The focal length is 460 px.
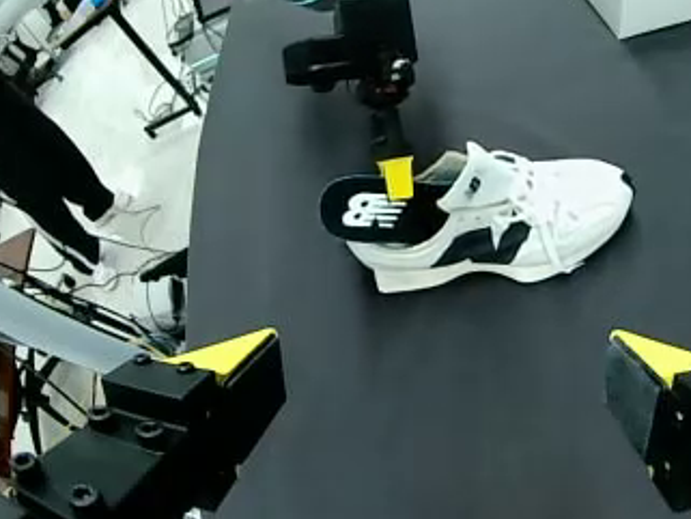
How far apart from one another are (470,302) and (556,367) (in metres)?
0.110

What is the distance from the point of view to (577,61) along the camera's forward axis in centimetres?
49.6

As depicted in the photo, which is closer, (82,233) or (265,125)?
(265,125)

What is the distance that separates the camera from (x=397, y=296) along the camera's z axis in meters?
0.487

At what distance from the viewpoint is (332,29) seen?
725 mm

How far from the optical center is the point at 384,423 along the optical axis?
442 mm

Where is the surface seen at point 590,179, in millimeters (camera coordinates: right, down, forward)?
(235, -72, 384)

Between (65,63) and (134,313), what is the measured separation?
3852mm

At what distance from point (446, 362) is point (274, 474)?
23.4 cm

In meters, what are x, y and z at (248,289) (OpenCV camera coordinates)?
(-0.125, 0.041, 0.573)

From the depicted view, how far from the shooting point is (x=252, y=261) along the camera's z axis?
58.8cm

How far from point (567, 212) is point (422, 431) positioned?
25.6 cm

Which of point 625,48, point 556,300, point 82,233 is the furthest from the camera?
point 82,233

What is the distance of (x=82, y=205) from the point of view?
1968 millimetres

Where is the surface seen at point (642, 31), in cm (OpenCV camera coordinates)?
(40.1, -30.6, 46.3)

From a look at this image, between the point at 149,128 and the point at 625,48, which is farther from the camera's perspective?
the point at 149,128

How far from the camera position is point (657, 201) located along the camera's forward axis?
39.4 cm

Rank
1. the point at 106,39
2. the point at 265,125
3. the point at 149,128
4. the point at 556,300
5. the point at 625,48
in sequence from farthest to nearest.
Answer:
1. the point at 106,39
2. the point at 149,128
3. the point at 265,125
4. the point at 625,48
5. the point at 556,300

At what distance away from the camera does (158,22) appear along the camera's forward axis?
2943 mm

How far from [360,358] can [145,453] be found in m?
0.417

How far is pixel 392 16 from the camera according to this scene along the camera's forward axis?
0.352 metres

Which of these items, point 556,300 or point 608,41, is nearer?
point 556,300

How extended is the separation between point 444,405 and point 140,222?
191.2cm
